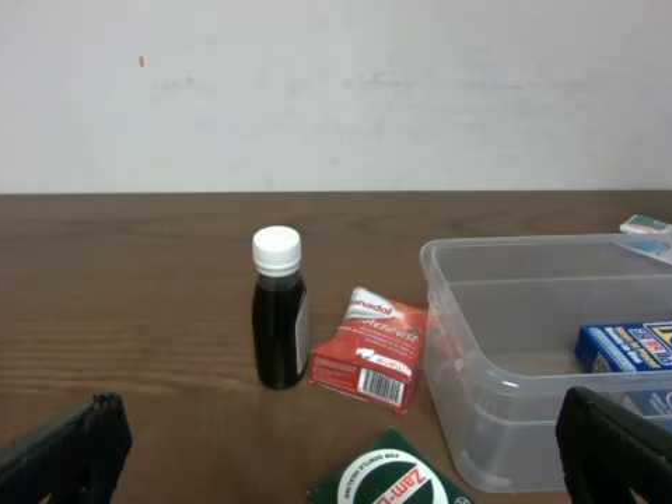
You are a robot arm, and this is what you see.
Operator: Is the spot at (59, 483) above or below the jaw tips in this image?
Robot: Below.
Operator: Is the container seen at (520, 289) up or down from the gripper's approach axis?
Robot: Down.
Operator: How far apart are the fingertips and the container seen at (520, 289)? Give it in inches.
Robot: Approximately 10.2 in.
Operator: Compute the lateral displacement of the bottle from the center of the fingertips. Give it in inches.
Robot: 1.3 in left.
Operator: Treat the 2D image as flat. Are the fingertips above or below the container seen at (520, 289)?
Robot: Below.
